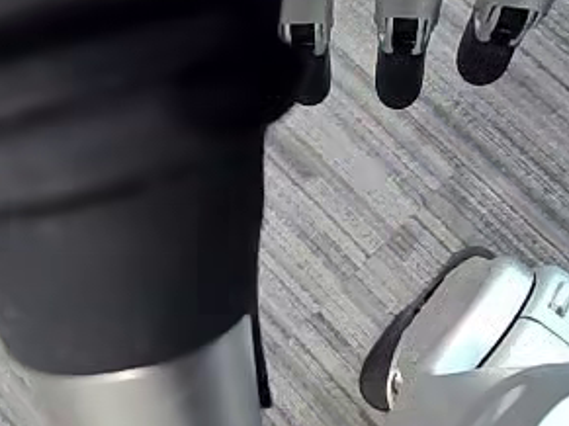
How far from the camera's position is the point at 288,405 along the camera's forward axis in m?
0.603

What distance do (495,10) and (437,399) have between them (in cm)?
11.5

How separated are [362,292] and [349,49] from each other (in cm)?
25.6

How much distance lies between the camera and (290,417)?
1.971 ft

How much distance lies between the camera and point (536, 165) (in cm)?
57.1

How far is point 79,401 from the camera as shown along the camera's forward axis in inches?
2.40

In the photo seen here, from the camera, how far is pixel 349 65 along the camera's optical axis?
0.631 metres

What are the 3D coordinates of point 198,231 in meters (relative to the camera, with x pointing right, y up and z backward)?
(-0.008, -0.002, -0.057)

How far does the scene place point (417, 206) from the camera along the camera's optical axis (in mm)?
595

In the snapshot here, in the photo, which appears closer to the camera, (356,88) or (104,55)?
(104,55)

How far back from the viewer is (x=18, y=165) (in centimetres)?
5.1

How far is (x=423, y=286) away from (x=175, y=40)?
55.8cm

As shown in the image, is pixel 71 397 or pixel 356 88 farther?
pixel 356 88

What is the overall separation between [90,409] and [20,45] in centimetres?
3.6

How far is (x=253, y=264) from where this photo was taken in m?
0.065

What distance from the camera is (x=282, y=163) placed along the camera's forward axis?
63.7 centimetres

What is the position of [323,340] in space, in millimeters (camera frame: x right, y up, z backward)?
(40, -133, -602)

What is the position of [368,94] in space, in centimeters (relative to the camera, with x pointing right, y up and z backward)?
(8.8, 12.3, -62.2)

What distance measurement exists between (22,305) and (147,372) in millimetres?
14
